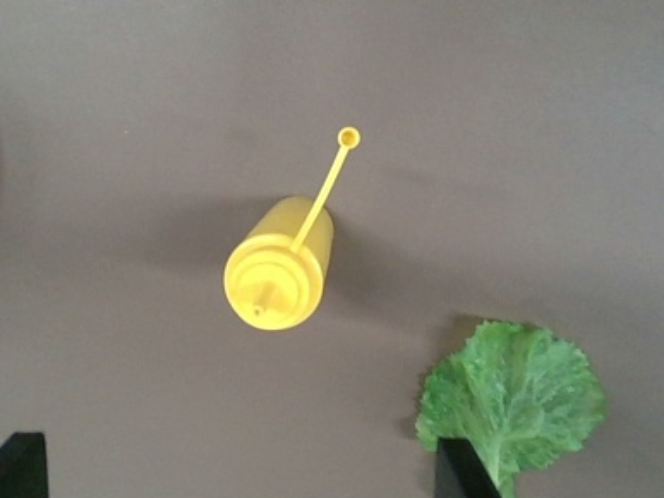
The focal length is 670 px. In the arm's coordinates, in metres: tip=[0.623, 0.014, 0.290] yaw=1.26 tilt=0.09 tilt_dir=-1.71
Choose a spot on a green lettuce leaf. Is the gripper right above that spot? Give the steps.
Green lettuce leaf: pixel (512, 402)
Going straight down, the gripper lands at: (292, 302)
Offset right in the image ≈ 0.134 m
Offset up in the image ≈ -0.105 m
Image right, in the arm's axes = (cos(yaw), sin(yaw)) = (cos(1.26), sin(1.26)) = (0.306, 0.952)
Image up, in the arm's axes = (-sin(yaw), cos(yaw)) = (-0.952, 0.306)
Move = offset right * image right + offset up * image up = 0.134 * (0.306, 0.952) + (-0.105) * (-0.952, 0.306) = (0.141, 0.095) m
Target = tip + move = (0.623, 0.014) + (0.141, 0.095) = (0.764, 0.109) m
Length of the move = sqrt(0.141^2 + 0.095^2) = 0.170 m
Lined up (within 0.02 m)? 0.170 >= 0.02, so no
